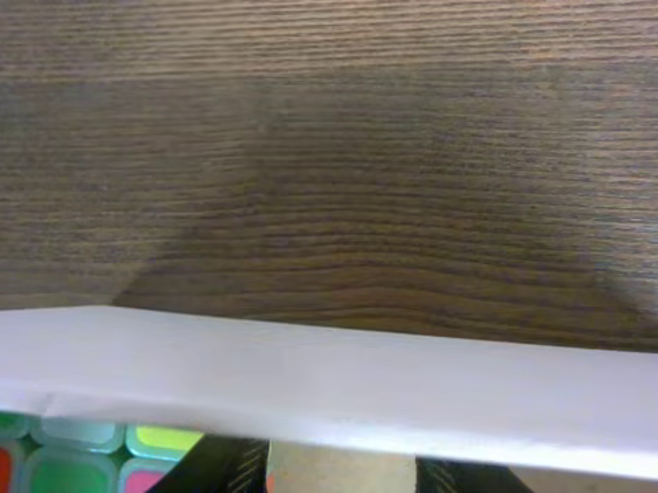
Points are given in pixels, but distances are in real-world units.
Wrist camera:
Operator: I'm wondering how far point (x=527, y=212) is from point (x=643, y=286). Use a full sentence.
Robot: The distance of point (x=643, y=286) from point (x=527, y=212) is about 0.041 m.
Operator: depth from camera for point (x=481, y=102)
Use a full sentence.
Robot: The distance from the camera to point (x=481, y=102) is 0.144 m.
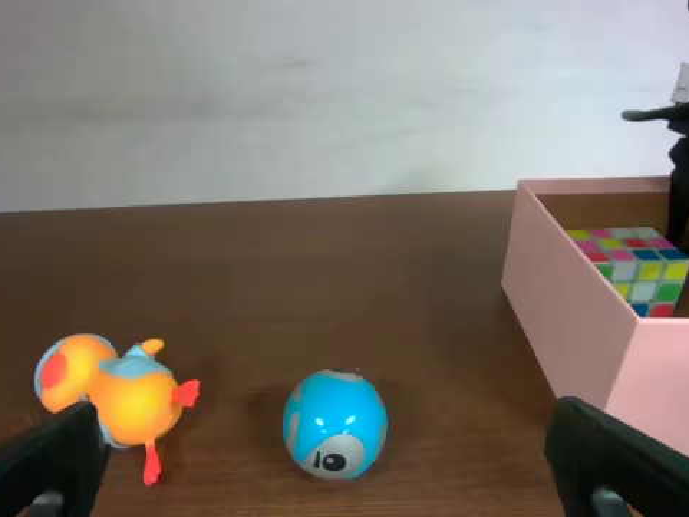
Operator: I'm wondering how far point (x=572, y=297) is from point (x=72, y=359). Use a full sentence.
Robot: The distance of point (x=72, y=359) from point (x=572, y=297) is about 0.315 m.
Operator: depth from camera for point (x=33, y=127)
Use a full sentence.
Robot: The distance from the camera to point (x=33, y=127) is 0.563 m.
